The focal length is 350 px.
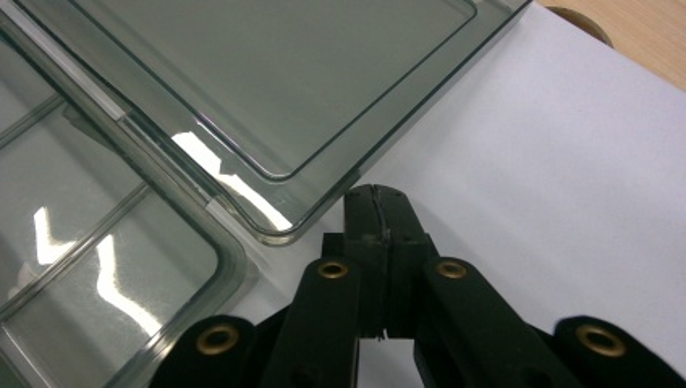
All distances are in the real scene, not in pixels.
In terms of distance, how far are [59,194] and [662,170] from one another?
0.20 metres

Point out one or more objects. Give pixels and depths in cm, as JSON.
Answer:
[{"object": "white sheet", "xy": [525, 162], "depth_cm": 12.2}]

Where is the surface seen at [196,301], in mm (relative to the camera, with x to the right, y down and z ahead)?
(-44, 32, 105)

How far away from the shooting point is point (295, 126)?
11.8 centimetres

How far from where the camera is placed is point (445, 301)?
6.2 centimetres

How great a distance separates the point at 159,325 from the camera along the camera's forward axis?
0.10 m

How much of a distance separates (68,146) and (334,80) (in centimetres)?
9.3

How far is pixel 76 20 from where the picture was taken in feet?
0.42

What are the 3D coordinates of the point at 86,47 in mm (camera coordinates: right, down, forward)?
(-92, -52, 125)

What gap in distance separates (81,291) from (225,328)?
0.08 m

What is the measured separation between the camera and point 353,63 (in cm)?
12.7

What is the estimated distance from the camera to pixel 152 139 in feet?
0.38

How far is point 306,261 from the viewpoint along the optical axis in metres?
0.11

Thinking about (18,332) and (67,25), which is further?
(67,25)

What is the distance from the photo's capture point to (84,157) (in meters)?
0.12

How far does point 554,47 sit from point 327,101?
92mm

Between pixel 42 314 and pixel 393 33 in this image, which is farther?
pixel 393 33
